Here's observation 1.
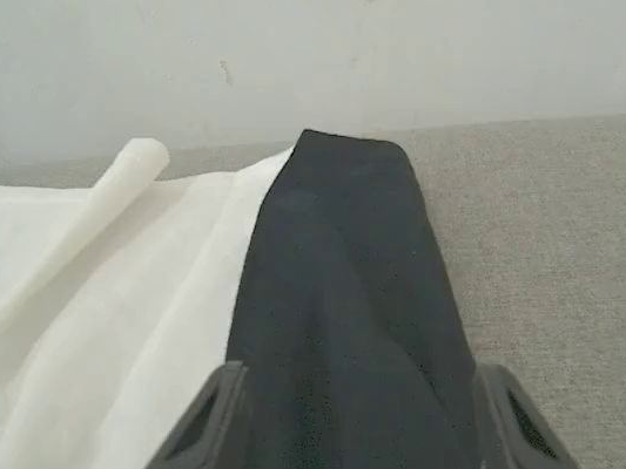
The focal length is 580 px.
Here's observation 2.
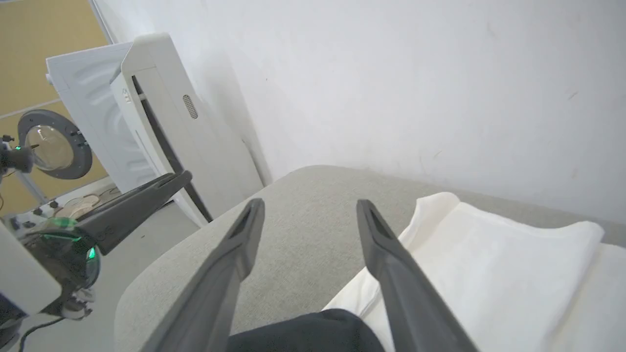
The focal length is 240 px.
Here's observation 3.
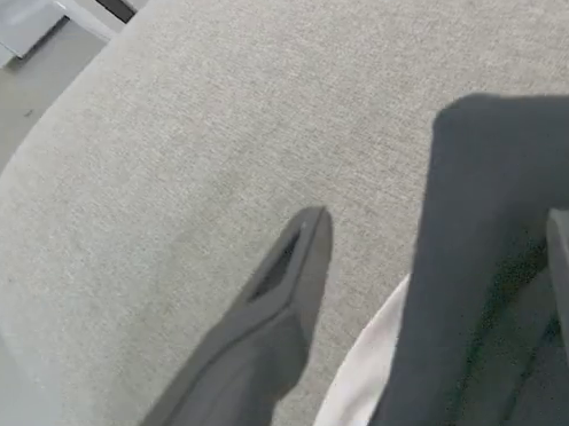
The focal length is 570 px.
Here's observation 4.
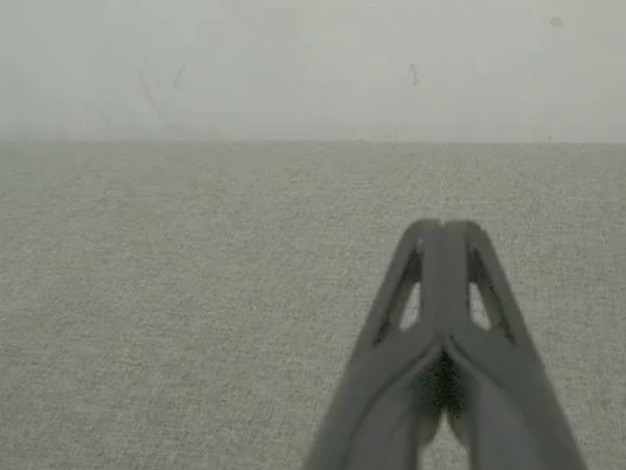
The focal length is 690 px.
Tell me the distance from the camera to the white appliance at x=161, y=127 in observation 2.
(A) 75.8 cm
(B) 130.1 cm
(A)
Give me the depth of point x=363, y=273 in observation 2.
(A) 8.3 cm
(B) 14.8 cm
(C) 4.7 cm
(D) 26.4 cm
(D)
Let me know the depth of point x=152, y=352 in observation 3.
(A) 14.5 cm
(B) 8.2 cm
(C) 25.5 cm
(C)
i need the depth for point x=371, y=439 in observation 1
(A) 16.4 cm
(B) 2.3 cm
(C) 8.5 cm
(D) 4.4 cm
(A)
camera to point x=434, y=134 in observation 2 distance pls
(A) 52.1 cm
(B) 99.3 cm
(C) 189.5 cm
(A)
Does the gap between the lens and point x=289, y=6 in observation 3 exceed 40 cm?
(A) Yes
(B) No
(B)
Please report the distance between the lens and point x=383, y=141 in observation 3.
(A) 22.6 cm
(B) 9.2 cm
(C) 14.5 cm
(A)
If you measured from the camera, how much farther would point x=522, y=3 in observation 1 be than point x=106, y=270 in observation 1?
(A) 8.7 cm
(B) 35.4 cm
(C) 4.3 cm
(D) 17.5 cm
(D)
